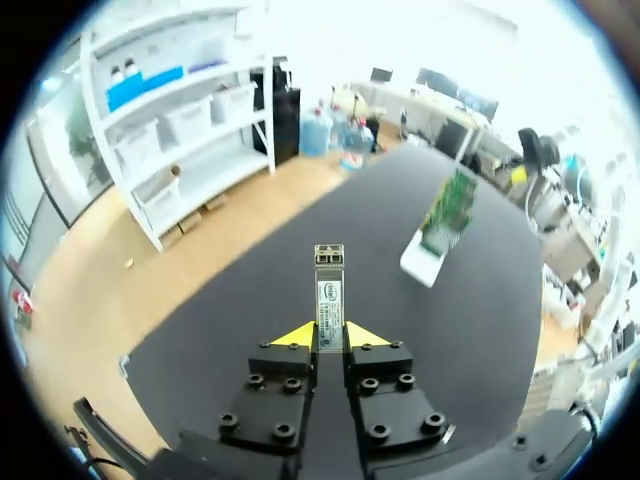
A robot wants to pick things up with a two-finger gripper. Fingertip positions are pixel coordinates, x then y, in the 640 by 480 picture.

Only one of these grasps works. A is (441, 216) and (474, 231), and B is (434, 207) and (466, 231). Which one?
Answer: B

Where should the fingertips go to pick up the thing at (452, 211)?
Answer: [[432, 206], [468, 234]]

